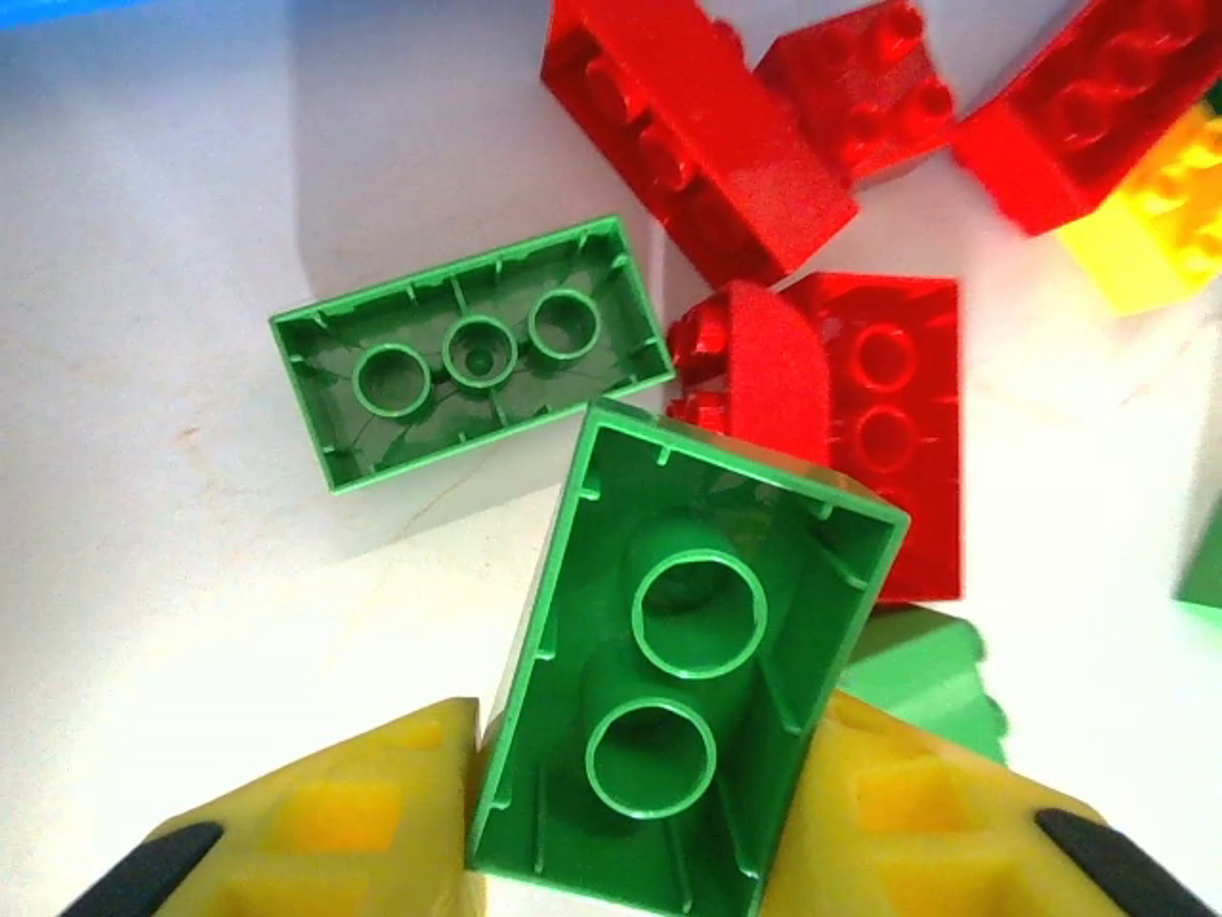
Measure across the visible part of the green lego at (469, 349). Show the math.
Real size ~ 6.3 cm
Edge pixels: (303, 406), (644, 290)
Size in pixels = sqrt((644 - 303)**2 + (406 - 290)**2) = 360 px
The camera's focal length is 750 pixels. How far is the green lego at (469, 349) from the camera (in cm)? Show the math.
Depth = focal length * real size / size in pixels = 750 * 6.3 / 360 = 13.1 cm
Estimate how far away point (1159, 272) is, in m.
0.164
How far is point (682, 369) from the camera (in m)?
0.147
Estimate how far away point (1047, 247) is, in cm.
17.8
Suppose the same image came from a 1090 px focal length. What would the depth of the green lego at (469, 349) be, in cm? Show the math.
Depth = focal length * real size / size in pixels = 1090 * 6.3 / 360 = 19.1 cm
